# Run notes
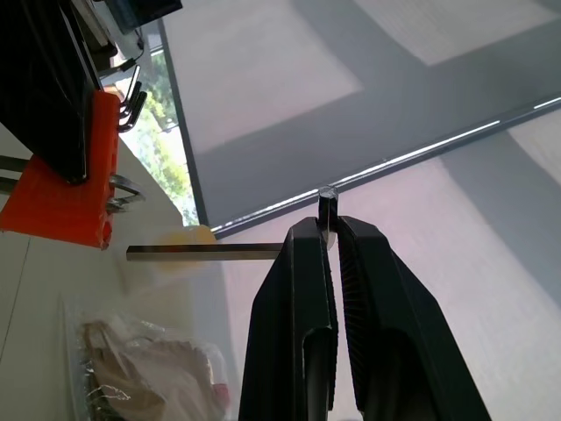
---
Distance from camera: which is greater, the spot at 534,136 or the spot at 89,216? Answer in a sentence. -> Of the spot at 534,136 and the spot at 89,216, the one sitting further away is the spot at 534,136.
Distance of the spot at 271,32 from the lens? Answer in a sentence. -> The range from the camera to the spot at 271,32 is 1124 mm.
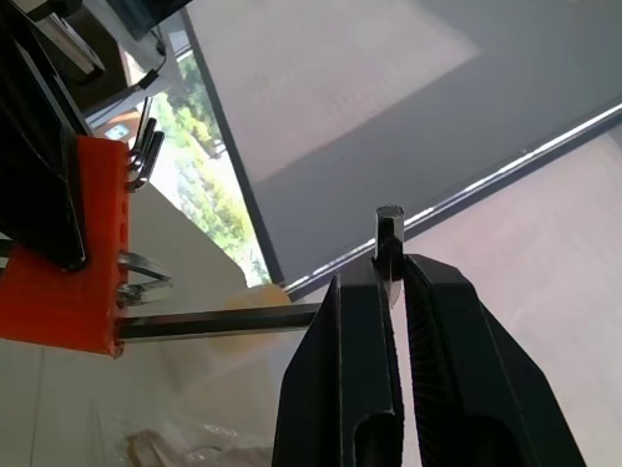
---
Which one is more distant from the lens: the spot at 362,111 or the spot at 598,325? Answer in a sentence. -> Of the spot at 362,111 and the spot at 598,325, the camera is farther from the spot at 362,111.
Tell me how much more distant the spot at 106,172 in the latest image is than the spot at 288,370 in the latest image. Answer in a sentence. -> Taking the spot at 288,370 in the latest image as the reference, the spot at 106,172 in the latest image is farther away by 47 mm.
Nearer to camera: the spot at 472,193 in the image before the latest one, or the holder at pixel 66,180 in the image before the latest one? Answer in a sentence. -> Between the spot at 472,193 in the image before the latest one and the holder at pixel 66,180 in the image before the latest one, the lens is nearest to the holder at pixel 66,180 in the image before the latest one.
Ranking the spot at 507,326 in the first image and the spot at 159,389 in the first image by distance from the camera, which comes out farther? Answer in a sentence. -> Of the spot at 507,326 in the first image and the spot at 159,389 in the first image, the camera is farther from the spot at 507,326 in the first image.
